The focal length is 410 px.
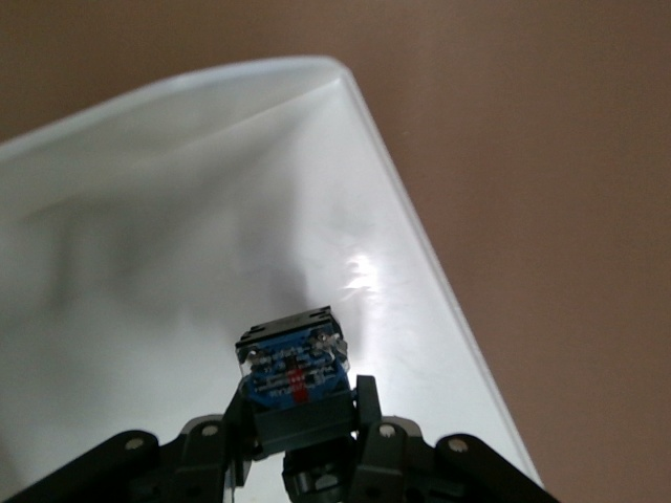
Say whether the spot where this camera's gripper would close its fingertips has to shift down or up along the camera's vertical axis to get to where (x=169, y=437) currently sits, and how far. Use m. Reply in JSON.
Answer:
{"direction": "down", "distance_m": 0.028}

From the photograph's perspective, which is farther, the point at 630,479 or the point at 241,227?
the point at 630,479

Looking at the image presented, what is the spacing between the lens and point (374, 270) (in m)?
0.206

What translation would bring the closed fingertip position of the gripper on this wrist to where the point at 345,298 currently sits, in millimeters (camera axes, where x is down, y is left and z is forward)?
(-37, -14, 40)

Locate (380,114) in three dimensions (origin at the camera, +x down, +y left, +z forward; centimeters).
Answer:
(-9.5, -2.9, 27.9)

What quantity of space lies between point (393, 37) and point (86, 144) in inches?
8.52

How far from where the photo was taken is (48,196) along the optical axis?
7.01 inches

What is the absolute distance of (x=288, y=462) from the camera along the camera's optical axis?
0.444 feet

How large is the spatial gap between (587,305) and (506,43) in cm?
20.0

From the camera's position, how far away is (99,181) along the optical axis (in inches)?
7.31

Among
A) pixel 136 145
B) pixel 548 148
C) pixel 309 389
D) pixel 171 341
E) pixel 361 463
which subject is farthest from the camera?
pixel 548 148

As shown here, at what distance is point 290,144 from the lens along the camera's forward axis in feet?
0.658

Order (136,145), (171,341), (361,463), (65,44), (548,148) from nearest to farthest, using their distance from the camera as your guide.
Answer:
(361,463), (136,145), (171,341), (65,44), (548,148)

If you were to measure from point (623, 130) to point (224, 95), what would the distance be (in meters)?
0.295

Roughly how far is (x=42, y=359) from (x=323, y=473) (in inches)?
5.61

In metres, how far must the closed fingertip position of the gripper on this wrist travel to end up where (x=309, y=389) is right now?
0.034

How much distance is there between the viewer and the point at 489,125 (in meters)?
0.288

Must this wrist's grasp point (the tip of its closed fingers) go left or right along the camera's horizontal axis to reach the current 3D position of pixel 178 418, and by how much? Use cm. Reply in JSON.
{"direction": "left", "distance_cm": 6.5}

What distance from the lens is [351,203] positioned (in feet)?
0.671

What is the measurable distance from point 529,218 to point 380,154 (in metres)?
0.145

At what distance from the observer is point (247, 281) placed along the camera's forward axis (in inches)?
7.78

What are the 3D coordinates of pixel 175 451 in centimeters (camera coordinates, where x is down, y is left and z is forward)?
(5.6, 4.6, 11.4)

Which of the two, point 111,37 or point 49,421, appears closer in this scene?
point 49,421

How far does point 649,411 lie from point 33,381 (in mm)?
399

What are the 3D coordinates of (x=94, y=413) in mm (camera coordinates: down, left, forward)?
(75, 114, 188)

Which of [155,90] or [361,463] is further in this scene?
[155,90]

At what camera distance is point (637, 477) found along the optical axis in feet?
0.996
